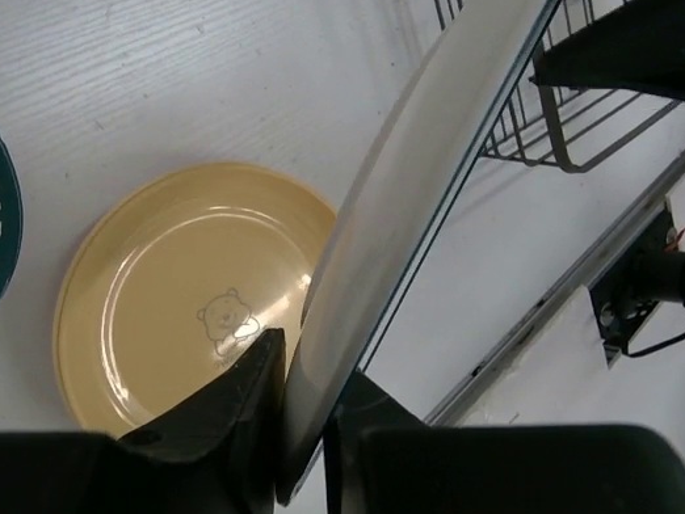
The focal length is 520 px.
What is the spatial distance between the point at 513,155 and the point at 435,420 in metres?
0.26

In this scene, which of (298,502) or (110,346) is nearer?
(110,346)

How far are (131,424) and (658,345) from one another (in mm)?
682

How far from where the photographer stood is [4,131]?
26.3 cm

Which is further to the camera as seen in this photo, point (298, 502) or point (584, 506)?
point (298, 502)

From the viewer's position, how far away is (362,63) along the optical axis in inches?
15.62

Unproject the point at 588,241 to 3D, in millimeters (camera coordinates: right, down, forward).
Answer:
(283, -17, 603)

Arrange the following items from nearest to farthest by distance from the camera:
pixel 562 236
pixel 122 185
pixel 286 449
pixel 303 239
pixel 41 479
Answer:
1. pixel 41 479
2. pixel 286 449
3. pixel 122 185
4. pixel 303 239
5. pixel 562 236

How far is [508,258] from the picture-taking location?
1.705 ft

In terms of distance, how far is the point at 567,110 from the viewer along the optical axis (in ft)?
1.83

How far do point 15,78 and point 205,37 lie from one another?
0.370 ft

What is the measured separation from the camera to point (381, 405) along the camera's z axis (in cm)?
8.8

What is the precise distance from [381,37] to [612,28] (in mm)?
279

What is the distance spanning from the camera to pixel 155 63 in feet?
1.00

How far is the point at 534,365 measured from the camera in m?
0.55

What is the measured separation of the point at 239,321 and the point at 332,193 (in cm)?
12.3

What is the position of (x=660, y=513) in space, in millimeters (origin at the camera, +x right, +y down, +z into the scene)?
(19, 15, 31)

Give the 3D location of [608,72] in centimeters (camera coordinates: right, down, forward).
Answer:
(8.2, -5.7, 16.4)

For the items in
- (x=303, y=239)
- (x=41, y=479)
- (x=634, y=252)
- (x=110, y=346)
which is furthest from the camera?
(x=634, y=252)

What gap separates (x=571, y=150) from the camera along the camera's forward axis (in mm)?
567

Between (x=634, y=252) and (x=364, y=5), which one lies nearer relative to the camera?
(x=364, y=5)

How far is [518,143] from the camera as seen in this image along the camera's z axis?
0.49m
